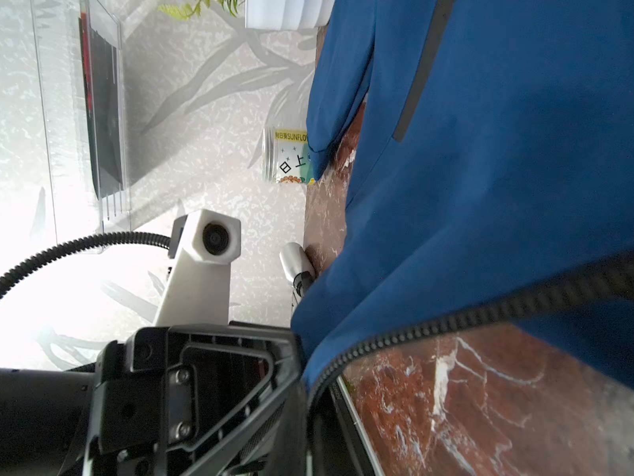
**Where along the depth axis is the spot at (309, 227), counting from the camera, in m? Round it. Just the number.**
0.49

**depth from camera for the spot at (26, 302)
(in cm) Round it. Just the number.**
49

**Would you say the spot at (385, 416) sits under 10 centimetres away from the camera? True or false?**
False

